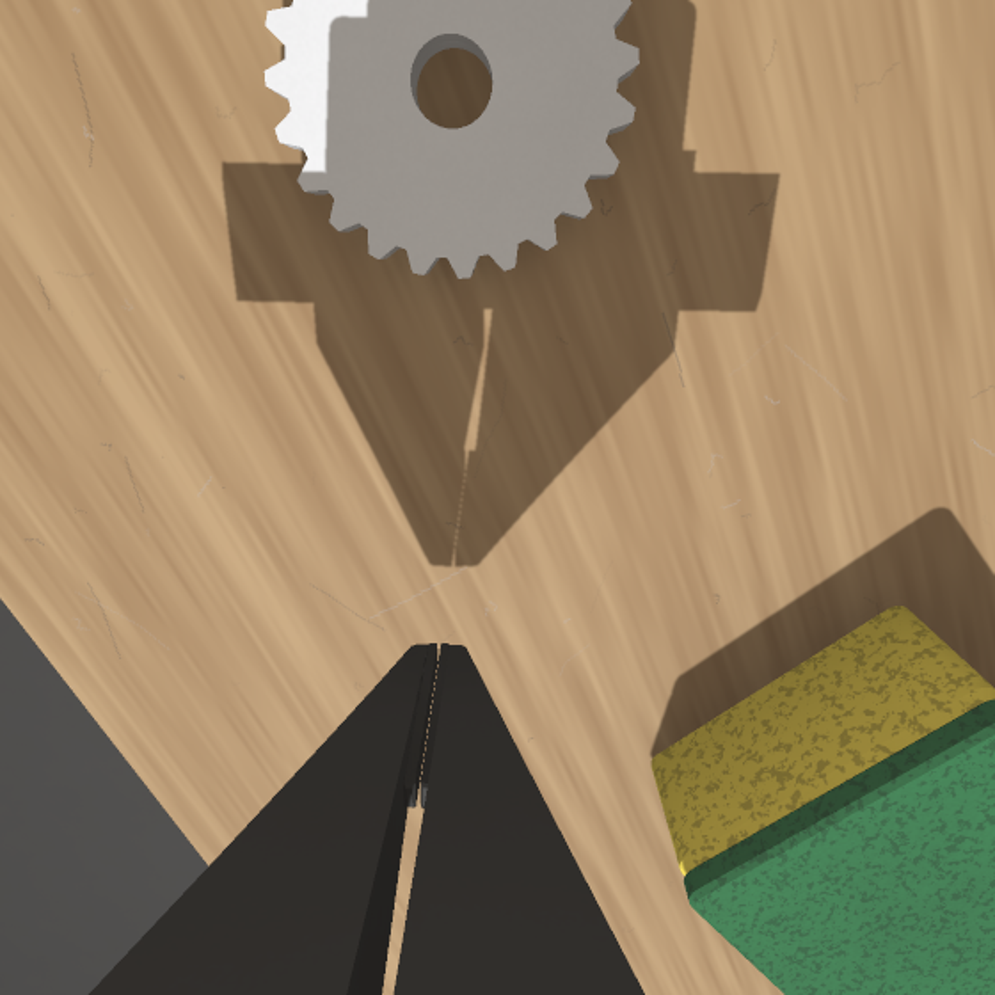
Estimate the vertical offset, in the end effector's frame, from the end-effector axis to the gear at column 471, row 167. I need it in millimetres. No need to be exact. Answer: 82 up
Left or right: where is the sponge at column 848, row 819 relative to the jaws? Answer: right
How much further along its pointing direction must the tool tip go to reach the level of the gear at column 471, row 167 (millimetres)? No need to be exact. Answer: 9
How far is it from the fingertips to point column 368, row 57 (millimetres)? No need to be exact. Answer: 97
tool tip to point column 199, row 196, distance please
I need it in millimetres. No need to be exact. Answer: 90
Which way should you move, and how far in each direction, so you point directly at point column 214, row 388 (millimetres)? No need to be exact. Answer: 42 to the left, then 46 up
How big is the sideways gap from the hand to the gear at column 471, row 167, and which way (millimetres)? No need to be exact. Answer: 7 to the right
